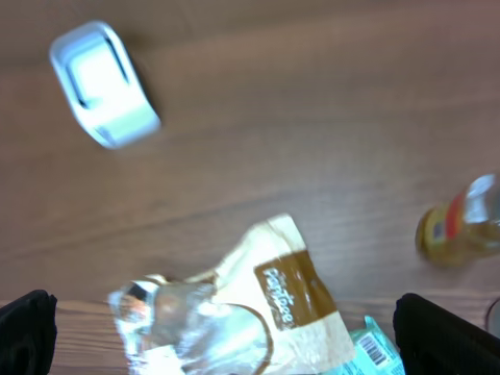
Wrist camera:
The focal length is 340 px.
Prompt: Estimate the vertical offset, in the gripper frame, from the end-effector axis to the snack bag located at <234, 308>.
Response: 7.1in down

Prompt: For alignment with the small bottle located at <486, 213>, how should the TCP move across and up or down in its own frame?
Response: 6.9in to the right, 1.7in down

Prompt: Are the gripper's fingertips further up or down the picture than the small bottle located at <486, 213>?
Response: down

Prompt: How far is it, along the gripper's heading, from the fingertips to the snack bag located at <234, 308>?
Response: 7.2in

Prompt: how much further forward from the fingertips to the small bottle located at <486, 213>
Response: 5.2in

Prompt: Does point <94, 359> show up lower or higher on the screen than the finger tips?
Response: lower

